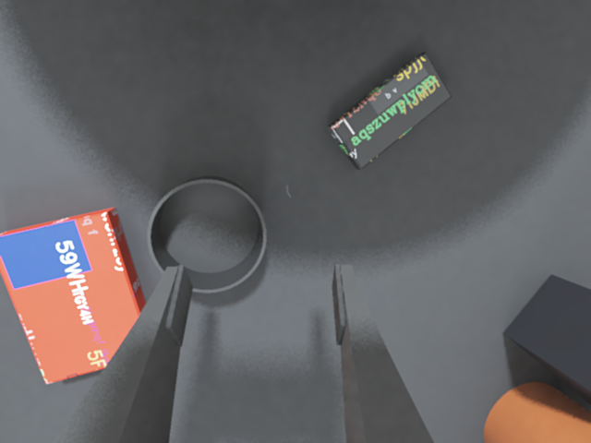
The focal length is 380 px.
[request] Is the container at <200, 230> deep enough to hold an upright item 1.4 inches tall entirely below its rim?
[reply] No
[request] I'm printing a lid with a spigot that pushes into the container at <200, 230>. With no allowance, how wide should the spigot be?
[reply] 1.6 inches
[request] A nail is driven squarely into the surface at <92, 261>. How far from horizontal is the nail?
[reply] 90°
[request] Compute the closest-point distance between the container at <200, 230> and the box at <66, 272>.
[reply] 0.5 inches
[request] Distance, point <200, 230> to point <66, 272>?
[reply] 2.1 inches
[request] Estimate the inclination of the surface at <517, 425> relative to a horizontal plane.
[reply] 89°
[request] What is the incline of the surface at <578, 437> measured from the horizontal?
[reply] 90°
